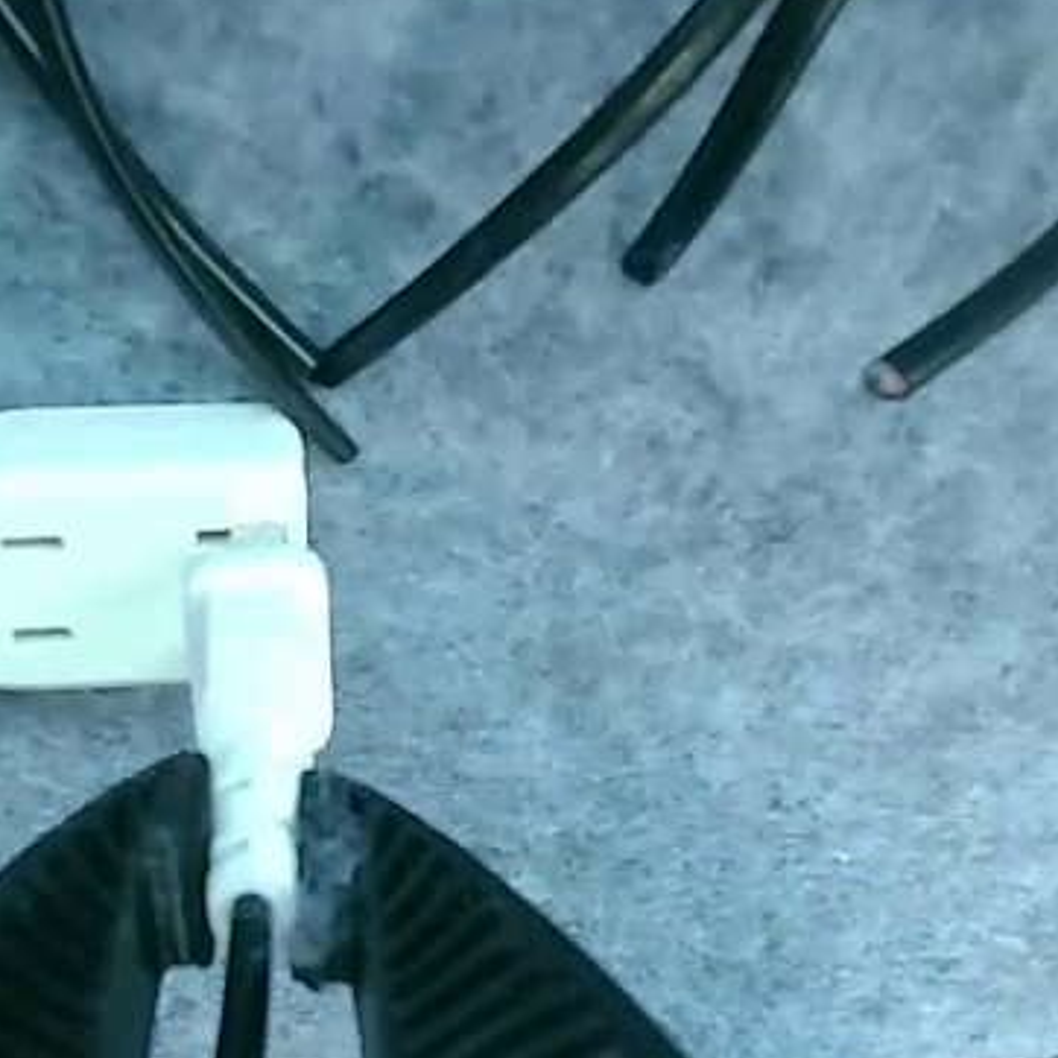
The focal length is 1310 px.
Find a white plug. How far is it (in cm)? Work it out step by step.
Location: (21, 545)
Opposite edges: (61, 410), (61, 688)
Size in the image = 688 - 410 = 278 px
Physical size ≈ 3.3 cm
Depth = focal length * physical size / size in the image = 1310 * 3.3 / 278 = 15.6 cm
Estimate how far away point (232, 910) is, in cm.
11.8
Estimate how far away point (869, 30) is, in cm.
14.2
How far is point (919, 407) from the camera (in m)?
0.17
